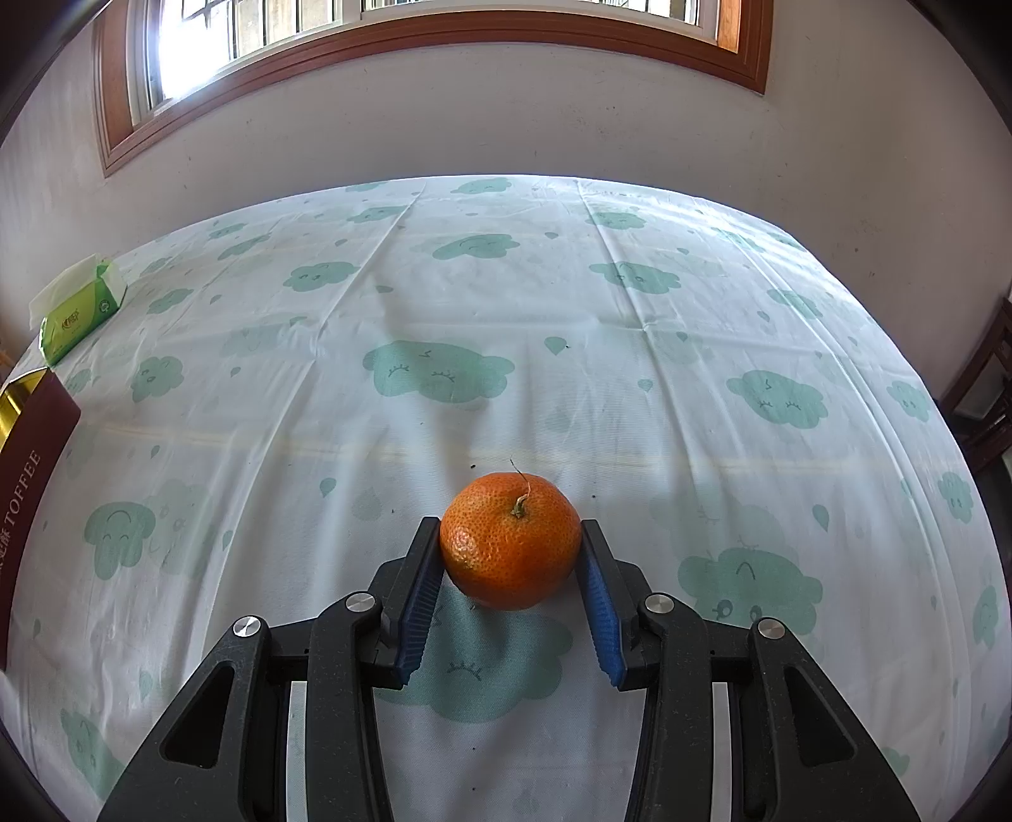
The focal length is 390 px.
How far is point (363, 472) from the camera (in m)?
0.144
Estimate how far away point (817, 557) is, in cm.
11.8
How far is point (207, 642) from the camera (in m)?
0.093
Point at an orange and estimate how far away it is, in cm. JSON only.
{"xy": [511, 529], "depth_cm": 9.8}
